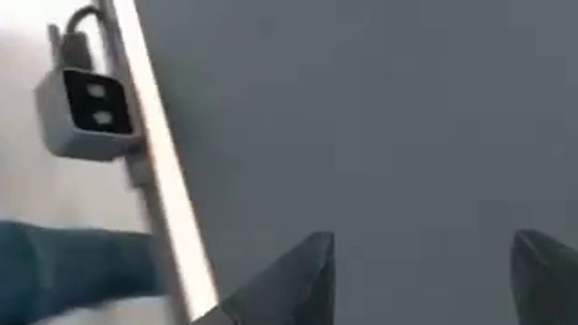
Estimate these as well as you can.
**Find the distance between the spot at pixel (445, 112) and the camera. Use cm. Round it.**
Approximately 25 centimetres

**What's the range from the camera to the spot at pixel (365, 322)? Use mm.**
Approximately 266 millimetres

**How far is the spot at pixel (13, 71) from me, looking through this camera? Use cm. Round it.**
Approximately 205 centimetres

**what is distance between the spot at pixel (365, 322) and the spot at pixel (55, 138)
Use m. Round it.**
Approximately 0.20 metres

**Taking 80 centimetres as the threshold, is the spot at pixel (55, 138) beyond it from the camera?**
No

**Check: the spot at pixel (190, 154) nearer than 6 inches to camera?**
No

